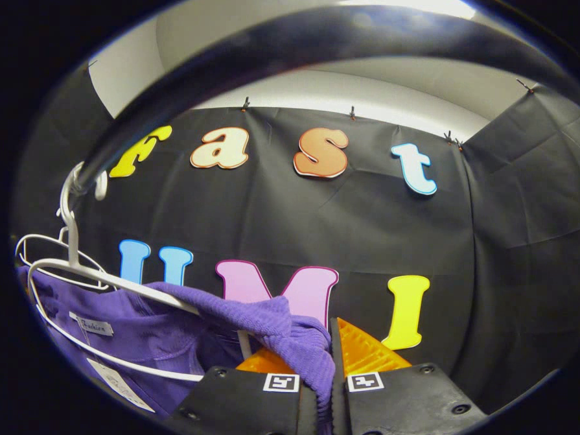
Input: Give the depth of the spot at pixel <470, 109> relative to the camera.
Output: about 139.8 cm
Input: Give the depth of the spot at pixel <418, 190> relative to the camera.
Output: about 69.3 cm
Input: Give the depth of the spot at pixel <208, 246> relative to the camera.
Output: about 59.1 cm
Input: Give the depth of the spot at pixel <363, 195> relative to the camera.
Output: about 68.2 cm
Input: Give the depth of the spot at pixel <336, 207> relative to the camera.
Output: about 66.8 cm
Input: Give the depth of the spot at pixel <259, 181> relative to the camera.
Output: about 68.4 cm
